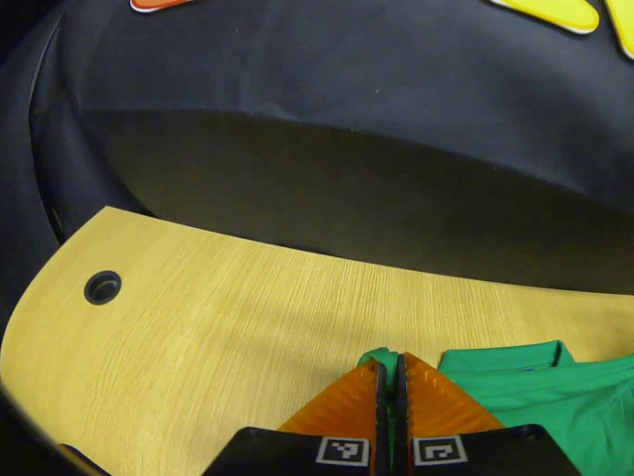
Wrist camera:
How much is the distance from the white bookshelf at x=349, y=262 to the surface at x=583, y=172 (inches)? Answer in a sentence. No white bookshelf in view, so I can't say.
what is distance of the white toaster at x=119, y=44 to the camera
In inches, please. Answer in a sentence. I can't find the white toaster in this picture.
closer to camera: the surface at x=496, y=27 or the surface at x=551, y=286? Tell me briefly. Closer: the surface at x=496, y=27
